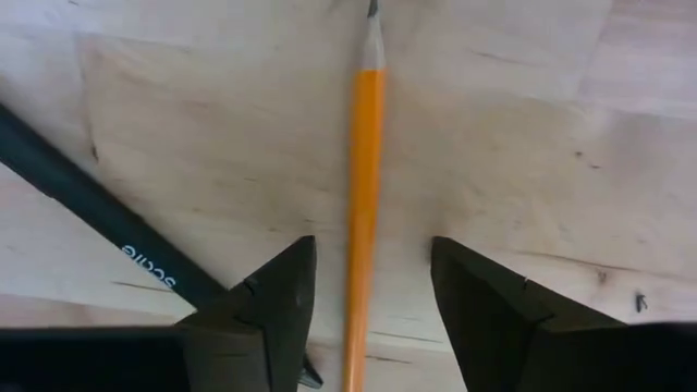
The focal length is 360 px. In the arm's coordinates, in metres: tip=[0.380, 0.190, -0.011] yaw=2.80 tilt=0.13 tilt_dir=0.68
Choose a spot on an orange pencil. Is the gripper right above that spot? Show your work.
Orange pencil: pixel (365, 163)
Going straight down, the gripper lands at: (381, 253)
Error right in the image: about -0.006 m
Error up in the image: about 0.031 m
Image right, in the arm's axes = (cos(yaw), sin(yaw)) = (cos(2.80), sin(2.80)) = (-0.942, 0.335)
Image up, in the arm's axes = (-sin(yaw), cos(yaw)) = (-0.335, -0.942)
Move = error right * image right + error up * image up = -0.006 * (-0.942, 0.335) + 0.031 * (-0.335, -0.942) = (-0.005, -0.031) m
Goal = tip + move = (0.380, 0.190) + (-0.005, -0.031) = (0.375, 0.159) m
Length of the move = sqrt((-0.005)^2 + (-0.031)^2) = 0.031 m
Lined up (within 0.02 m)? 0.031 >= 0.02, so no
